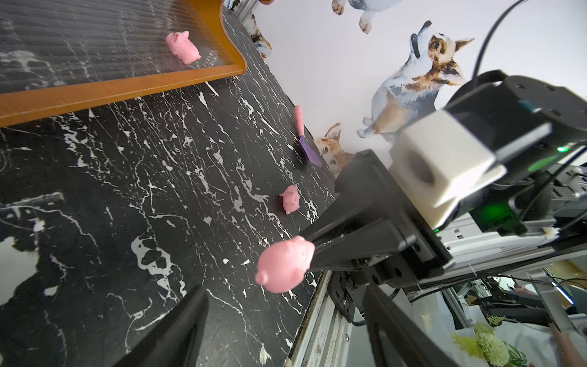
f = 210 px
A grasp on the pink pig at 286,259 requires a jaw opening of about 27 millimeters.
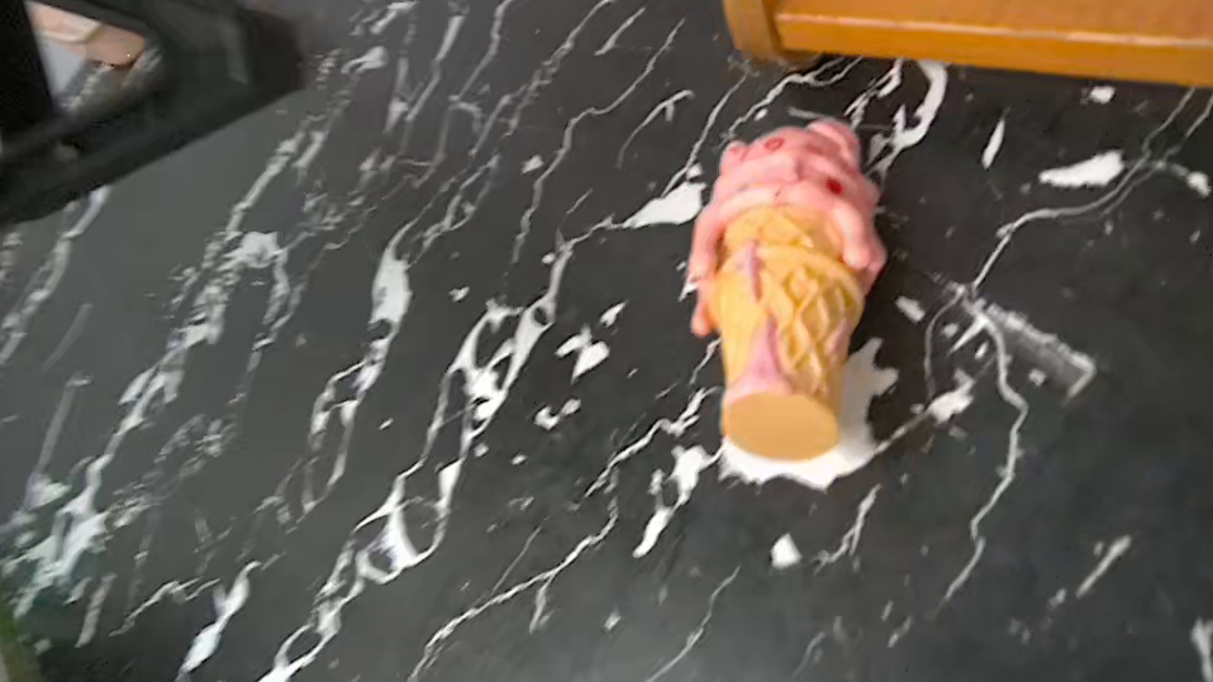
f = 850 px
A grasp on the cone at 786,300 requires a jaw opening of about 26 millimeters.
